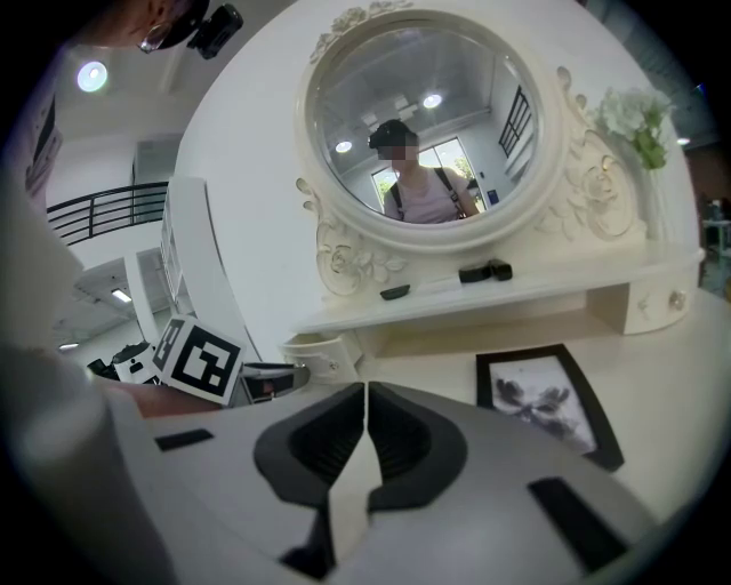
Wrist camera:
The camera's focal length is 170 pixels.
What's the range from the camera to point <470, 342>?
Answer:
The camera is 24.7 cm from point <470, 342>.
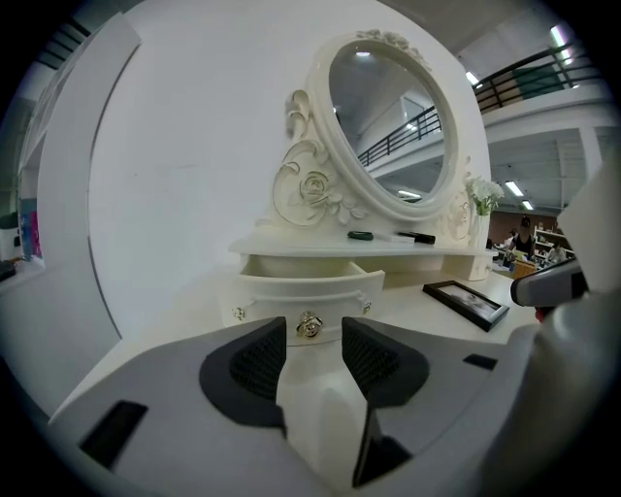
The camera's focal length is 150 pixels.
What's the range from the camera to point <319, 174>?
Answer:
The camera is 27.7 cm from point <319, 174>.
